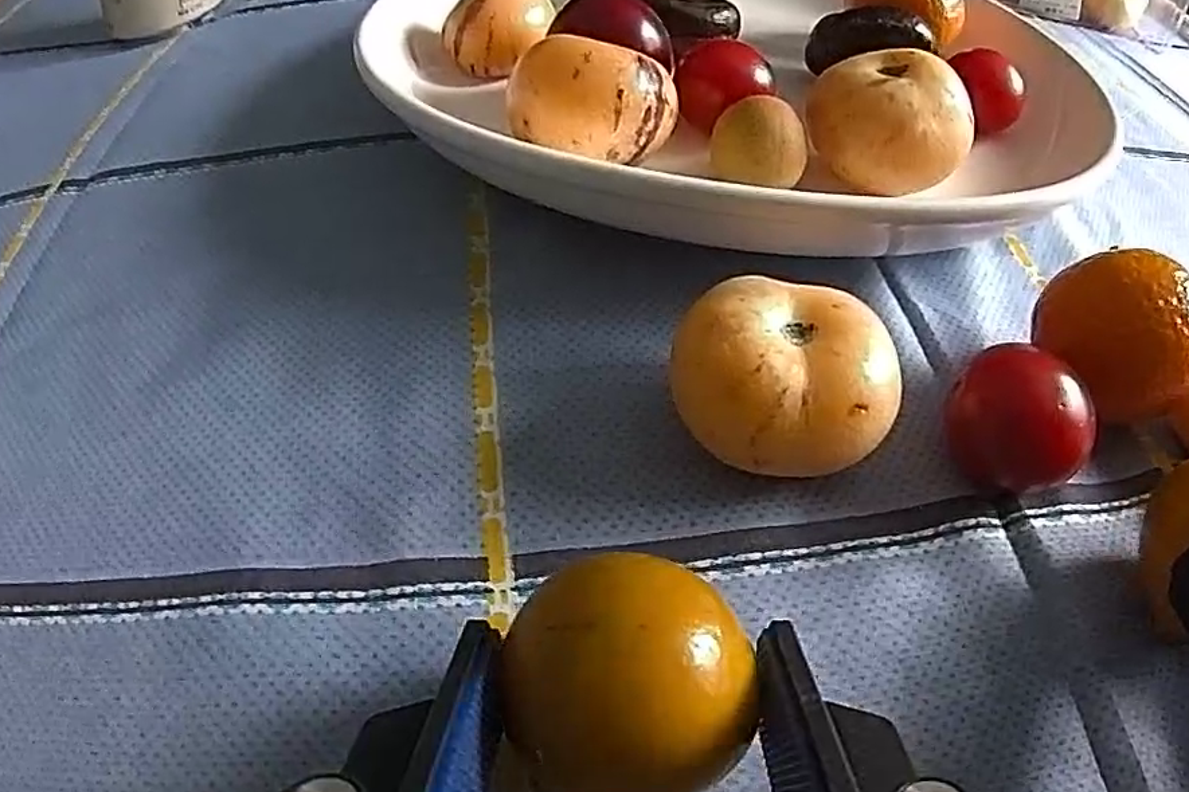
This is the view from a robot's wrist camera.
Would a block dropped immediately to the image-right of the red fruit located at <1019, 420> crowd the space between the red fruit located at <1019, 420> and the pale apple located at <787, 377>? No
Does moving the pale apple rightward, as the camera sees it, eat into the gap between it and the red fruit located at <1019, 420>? Yes
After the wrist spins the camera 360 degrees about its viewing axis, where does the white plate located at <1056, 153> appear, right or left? Right
